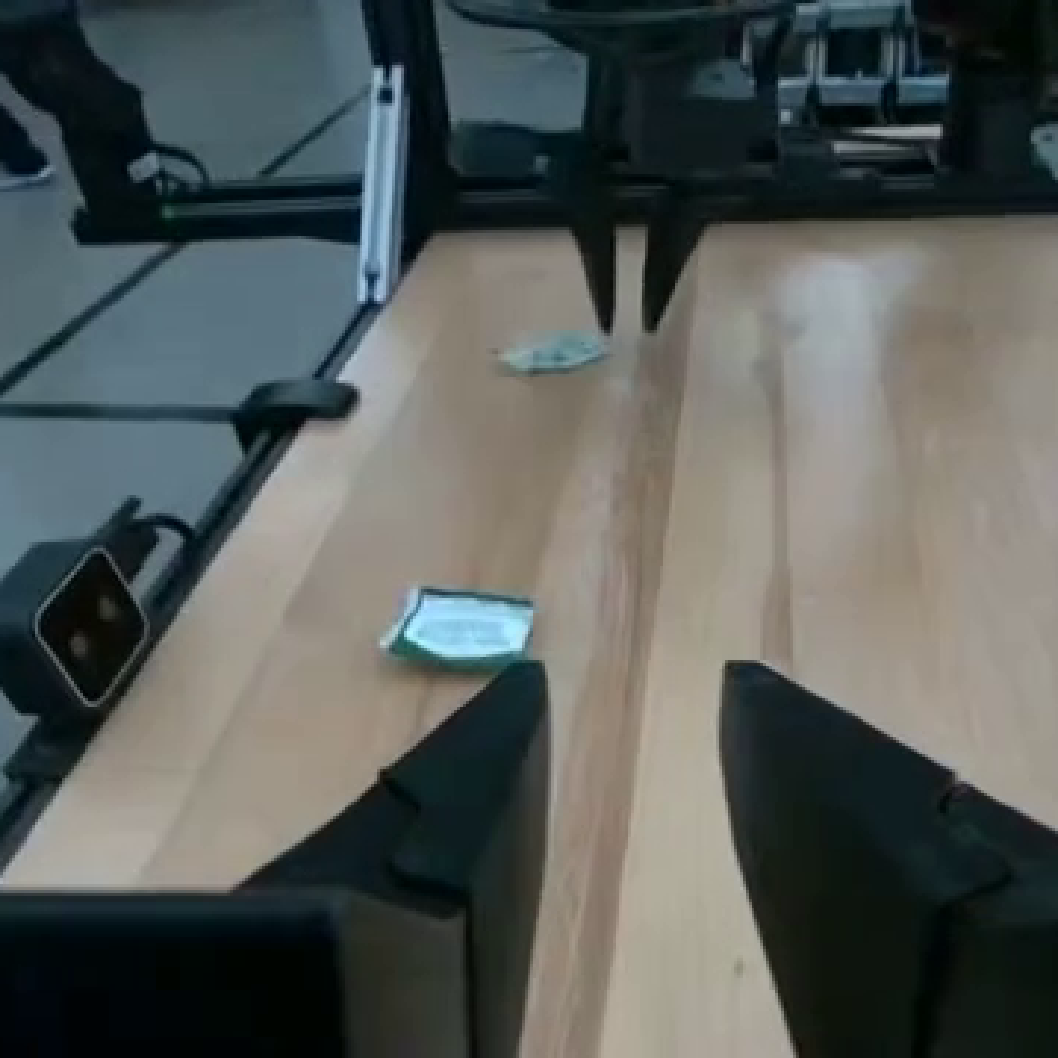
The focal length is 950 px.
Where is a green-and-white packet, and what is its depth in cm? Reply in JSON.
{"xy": [464, 632], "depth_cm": 33.9}
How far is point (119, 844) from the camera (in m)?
0.289
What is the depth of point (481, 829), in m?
0.066
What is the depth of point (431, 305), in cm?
57.5
